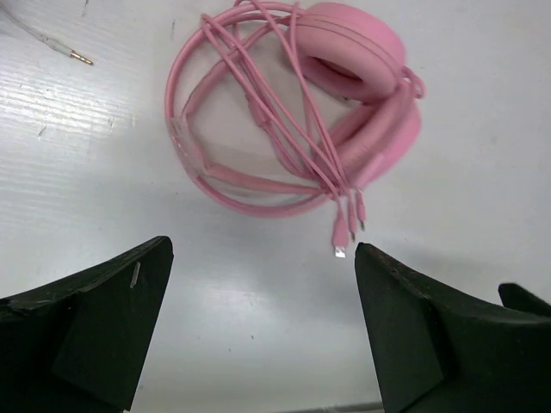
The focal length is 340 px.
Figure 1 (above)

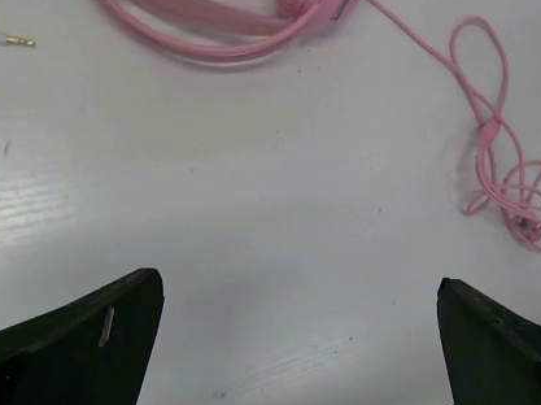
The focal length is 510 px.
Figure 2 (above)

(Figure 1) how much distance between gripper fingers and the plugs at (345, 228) From the end effector fingertips to the plugs at (345, 228) it is 25.7 cm.
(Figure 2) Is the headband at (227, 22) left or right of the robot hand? Horizontally, the headband at (227, 22) is offset from the gripper to the left.
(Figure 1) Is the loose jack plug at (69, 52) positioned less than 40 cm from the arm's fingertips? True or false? true
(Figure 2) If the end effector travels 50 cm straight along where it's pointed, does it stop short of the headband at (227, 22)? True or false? false
